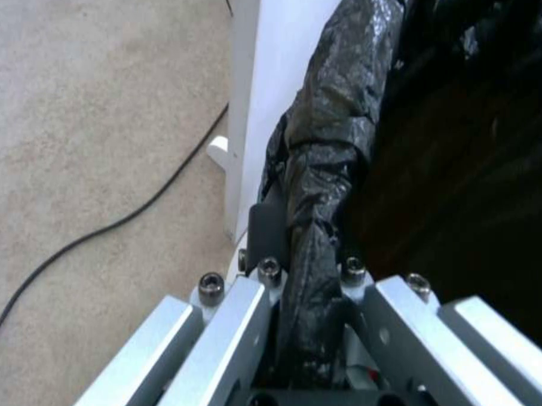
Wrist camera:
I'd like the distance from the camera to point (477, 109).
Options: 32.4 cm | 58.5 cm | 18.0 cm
18.0 cm

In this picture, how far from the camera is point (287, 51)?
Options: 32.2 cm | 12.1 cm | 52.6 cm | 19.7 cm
32.2 cm

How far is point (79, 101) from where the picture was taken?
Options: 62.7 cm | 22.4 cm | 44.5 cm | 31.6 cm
62.7 cm

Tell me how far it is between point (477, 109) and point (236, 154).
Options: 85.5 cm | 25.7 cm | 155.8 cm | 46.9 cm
25.7 cm

